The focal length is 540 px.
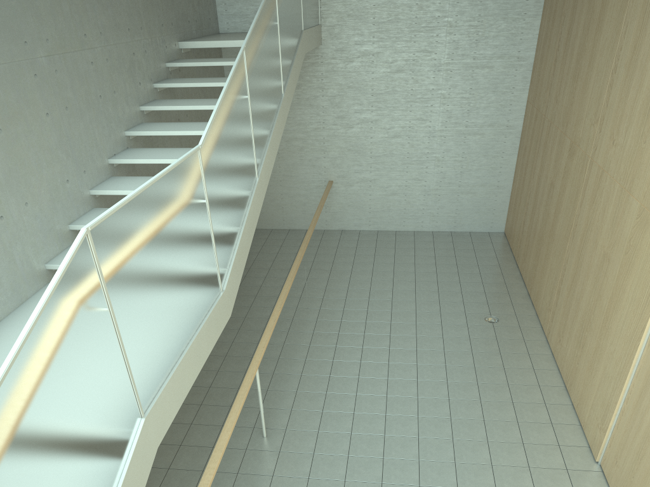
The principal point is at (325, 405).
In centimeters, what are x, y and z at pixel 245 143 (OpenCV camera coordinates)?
(-66, -218, 450)

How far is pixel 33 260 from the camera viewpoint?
4.25 m

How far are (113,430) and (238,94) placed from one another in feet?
10.1

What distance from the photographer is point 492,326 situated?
6819 millimetres

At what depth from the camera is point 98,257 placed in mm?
2353

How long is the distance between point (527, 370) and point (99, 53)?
5321 mm

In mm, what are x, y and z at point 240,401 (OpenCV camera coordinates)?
(-667, -29, 4276)

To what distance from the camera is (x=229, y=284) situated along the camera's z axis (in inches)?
165

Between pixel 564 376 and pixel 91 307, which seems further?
pixel 564 376

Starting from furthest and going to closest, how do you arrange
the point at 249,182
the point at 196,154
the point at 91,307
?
the point at 249,182 > the point at 196,154 > the point at 91,307

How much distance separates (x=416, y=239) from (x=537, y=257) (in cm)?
267

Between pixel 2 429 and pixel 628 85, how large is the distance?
532 centimetres

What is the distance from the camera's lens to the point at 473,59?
8.00 meters

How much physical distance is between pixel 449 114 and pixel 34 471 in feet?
28.3

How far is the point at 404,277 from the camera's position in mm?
8083

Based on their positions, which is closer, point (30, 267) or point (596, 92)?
point (30, 267)

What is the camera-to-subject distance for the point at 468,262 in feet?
27.7

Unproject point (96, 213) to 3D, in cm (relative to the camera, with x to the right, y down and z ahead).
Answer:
(-209, -175, 492)

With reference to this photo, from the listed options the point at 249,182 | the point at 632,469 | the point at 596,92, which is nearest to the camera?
the point at 632,469

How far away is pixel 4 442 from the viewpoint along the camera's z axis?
6.02 feet

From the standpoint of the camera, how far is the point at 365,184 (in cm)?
926

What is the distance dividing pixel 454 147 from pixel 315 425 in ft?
19.5

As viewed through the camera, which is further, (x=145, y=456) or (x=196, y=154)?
(x=196, y=154)
